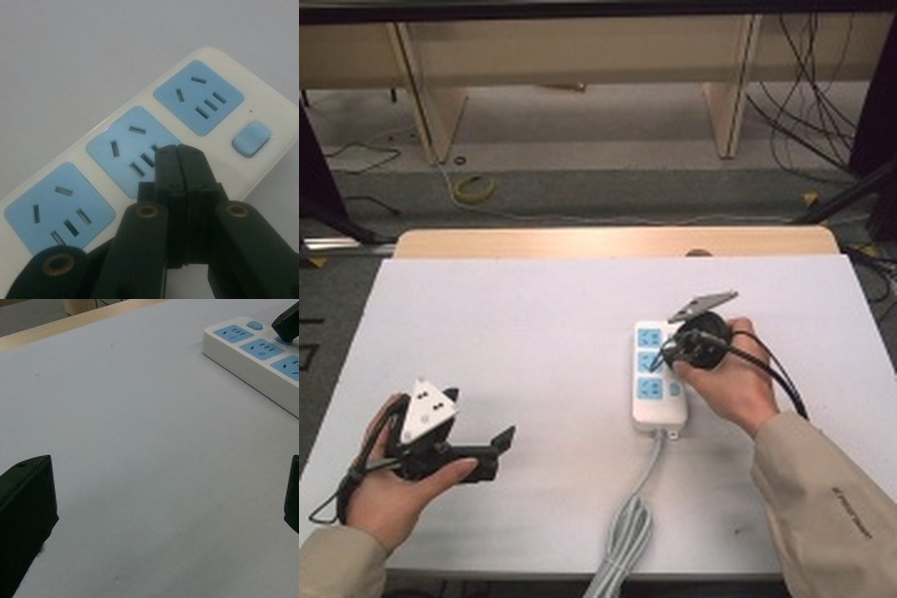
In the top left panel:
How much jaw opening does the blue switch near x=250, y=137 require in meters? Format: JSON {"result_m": 0.012}
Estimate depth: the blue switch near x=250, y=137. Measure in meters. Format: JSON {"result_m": 0.125}
